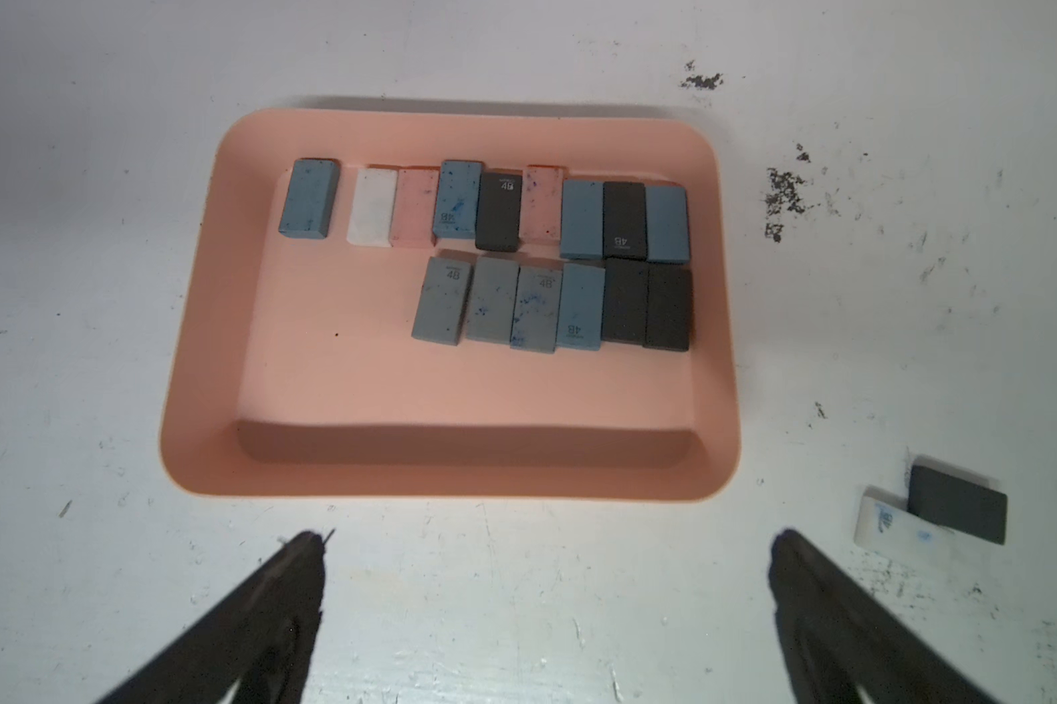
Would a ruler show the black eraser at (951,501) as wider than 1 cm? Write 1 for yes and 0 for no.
1
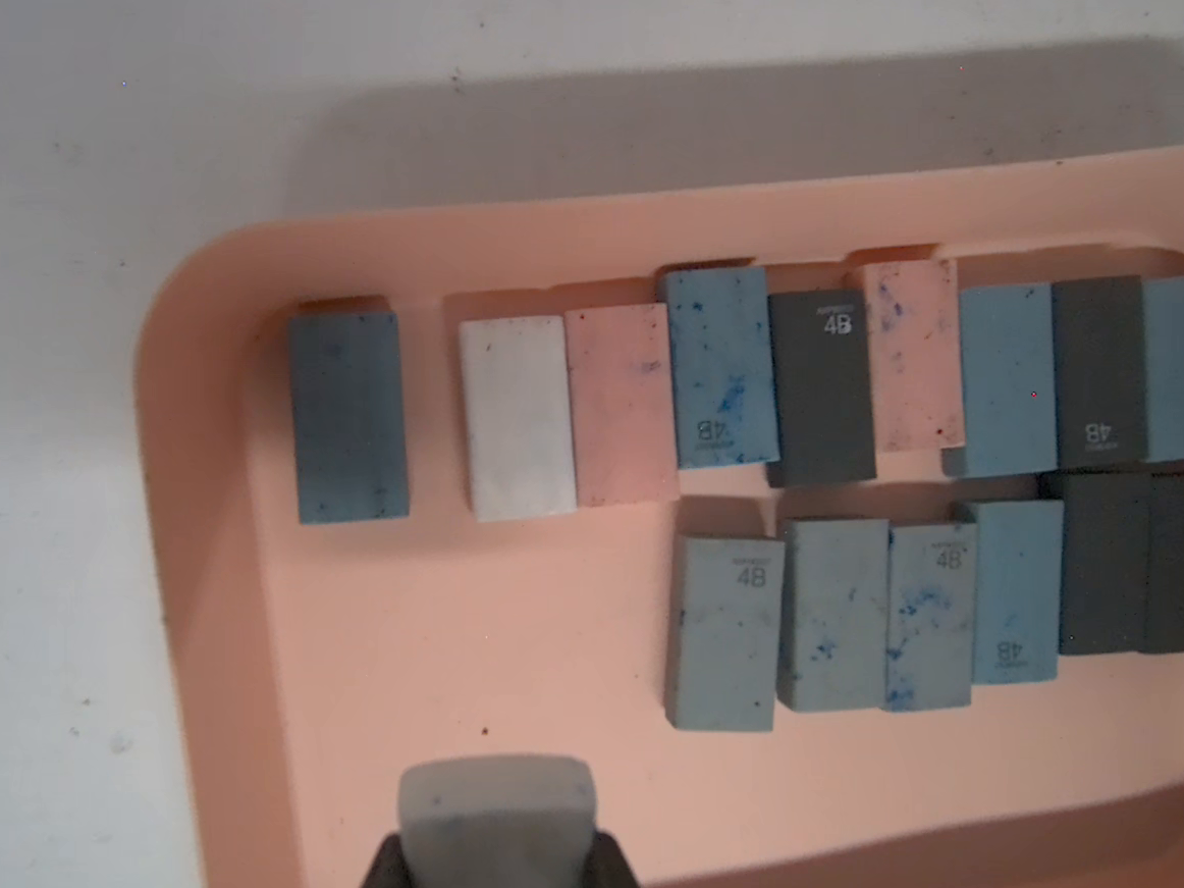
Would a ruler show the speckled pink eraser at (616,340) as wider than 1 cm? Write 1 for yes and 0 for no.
1
